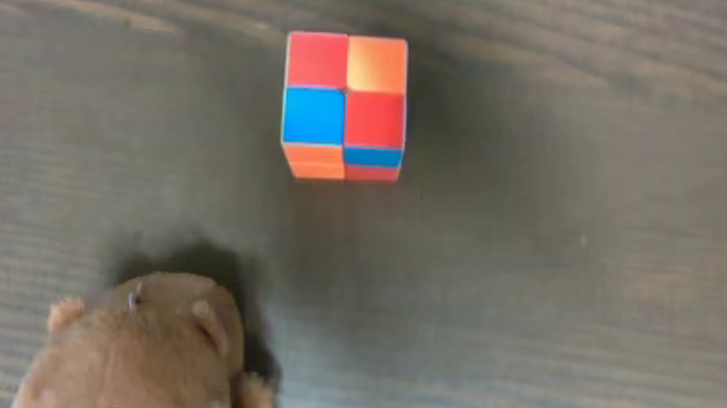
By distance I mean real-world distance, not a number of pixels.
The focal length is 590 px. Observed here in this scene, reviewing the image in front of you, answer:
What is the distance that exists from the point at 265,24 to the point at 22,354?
191 millimetres

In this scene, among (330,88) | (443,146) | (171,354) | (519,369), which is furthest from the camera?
(443,146)

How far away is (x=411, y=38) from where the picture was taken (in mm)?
304

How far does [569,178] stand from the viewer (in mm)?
289

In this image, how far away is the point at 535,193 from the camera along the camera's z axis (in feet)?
0.940

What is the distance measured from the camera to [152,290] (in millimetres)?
219

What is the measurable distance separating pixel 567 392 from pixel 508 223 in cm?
8.5

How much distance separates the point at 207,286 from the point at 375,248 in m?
0.080

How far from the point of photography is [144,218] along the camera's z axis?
0.280m

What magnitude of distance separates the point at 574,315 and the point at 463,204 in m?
0.076

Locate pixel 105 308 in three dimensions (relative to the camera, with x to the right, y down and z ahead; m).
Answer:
(-0.088, 0.036, 0.206)

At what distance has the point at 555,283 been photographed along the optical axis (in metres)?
0.276

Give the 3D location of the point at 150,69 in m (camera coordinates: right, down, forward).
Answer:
(-0.103, -0.065, 0.297)

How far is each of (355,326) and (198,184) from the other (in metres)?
0.100

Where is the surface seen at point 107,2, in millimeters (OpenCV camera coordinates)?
(-126, -100, 305)

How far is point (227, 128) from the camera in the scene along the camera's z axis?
29.1 cm

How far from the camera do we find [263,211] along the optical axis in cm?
28.2

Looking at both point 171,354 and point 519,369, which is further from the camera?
point 519,369

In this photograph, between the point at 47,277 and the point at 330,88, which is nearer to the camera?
the point at 330,88

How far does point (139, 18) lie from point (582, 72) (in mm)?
226

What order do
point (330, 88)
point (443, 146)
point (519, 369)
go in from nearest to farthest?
point (330, 88)
point (519, 369)
point (443, 146)

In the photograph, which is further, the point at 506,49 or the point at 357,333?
the point at 506,49

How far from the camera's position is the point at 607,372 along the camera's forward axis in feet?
0.875
